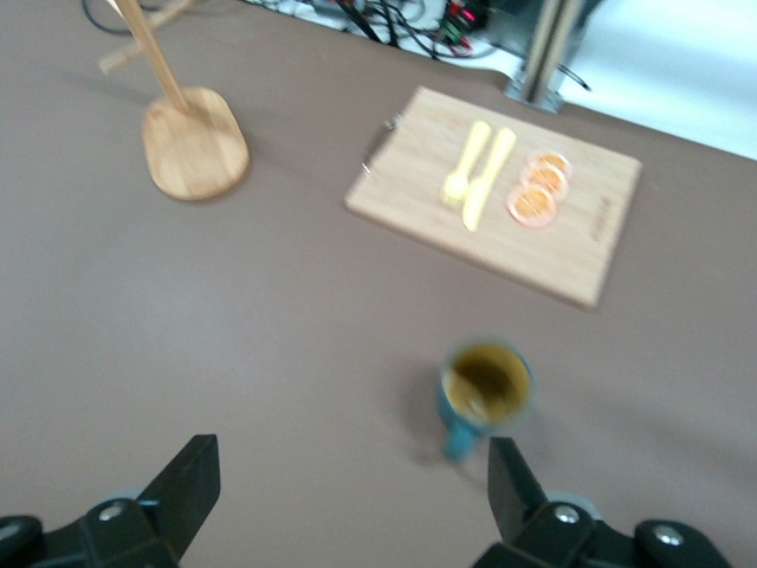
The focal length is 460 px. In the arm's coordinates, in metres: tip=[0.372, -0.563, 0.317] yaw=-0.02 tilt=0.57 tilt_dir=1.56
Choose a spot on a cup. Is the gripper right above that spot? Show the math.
Cup: at (500, 379)
Going straight down, the gripper lands at: (377, 502)
Error right in the picture ≈ 0.123 m
Error up in the picture ≈ 0.104 m
Picture right, in the arm's axes = (cos(yaw), sin(yaw)) = (cos(-0.02), sin(-0.02)) = (1.000, -0.020)
Picture up, in the arm's axes = (-sin(yaw), cos(yaw)) = (0.020, 1.000)
Move = error right × picture right + error up × picture up = 0.123 × (1.000, -0.020) + 0.104 × (0.020, 1.000) = (0.125, 0.102) m
Target = tip + move = (0.372, -0.563) + (0.125, 0.102) = (0.497, -0.461) m
Distance to move = √(0.125² + 0.102²) = 0.161 m
Lined up (within 0.02 m)? 0.161 ≥ 0.02, so no
